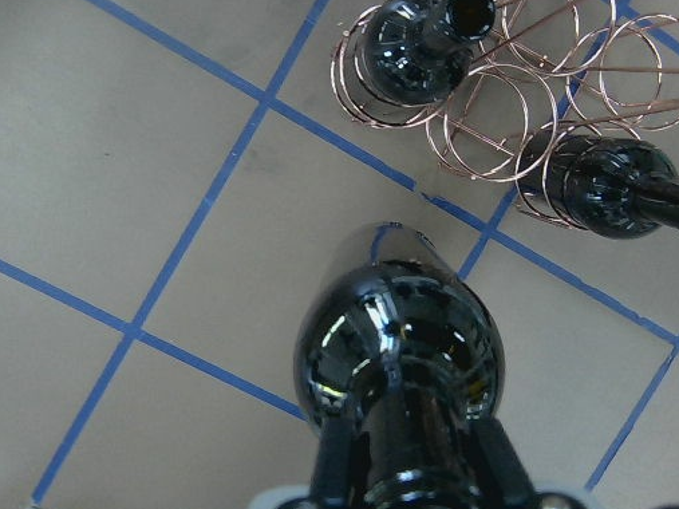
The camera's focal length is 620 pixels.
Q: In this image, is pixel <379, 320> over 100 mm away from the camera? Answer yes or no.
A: yes
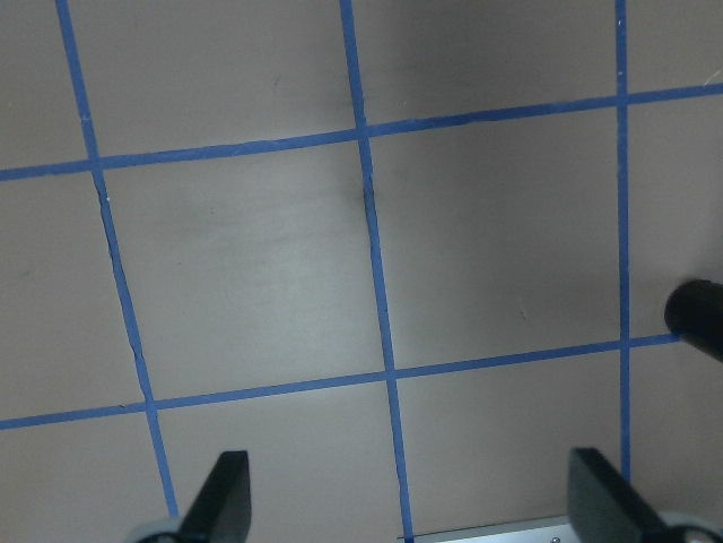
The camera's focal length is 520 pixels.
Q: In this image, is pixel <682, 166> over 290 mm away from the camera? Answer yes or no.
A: yes
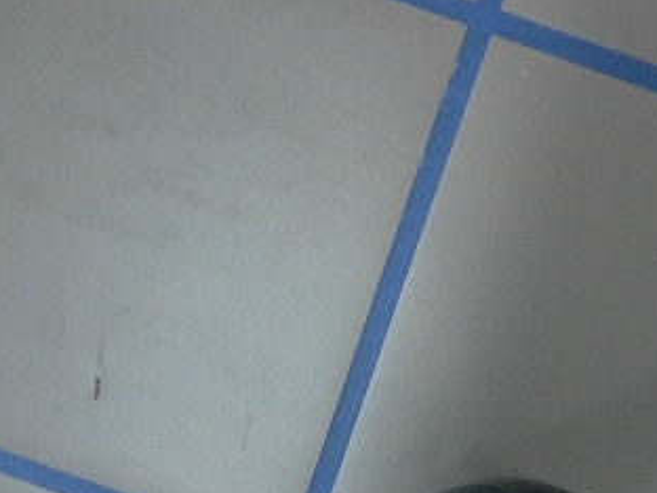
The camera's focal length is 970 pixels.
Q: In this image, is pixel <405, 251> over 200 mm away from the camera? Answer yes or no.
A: yes
